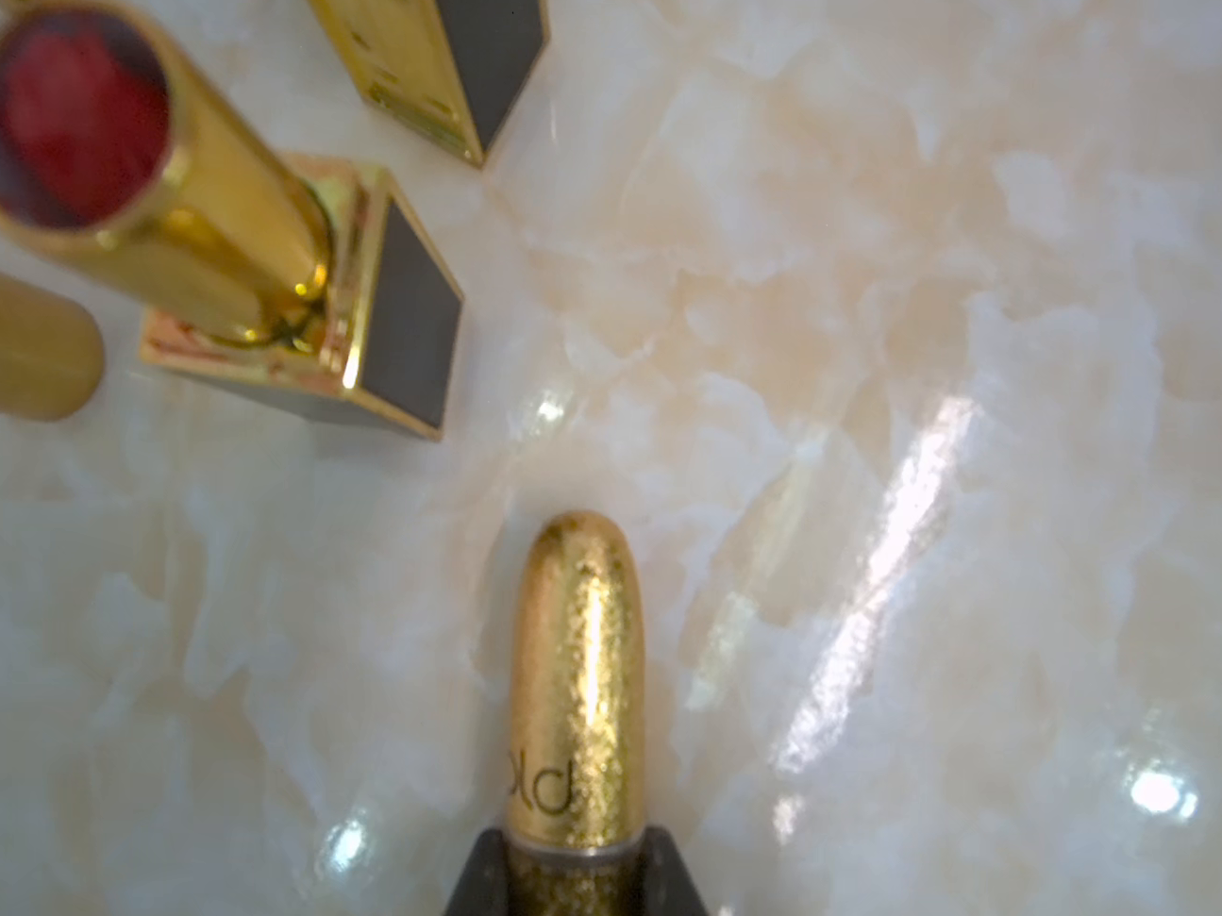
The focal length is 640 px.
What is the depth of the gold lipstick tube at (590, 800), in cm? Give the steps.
Real size ≈ 1.8 cm
Opposite edges: (508, 800), (644, 800)
Size in the image = 644 - 508 = 136 px
Distance = focal length · real size / size in the image = 640 · 1.8 / 136 = 8.5 cm
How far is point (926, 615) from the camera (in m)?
0.099
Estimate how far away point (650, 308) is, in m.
0.100
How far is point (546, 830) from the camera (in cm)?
8.2
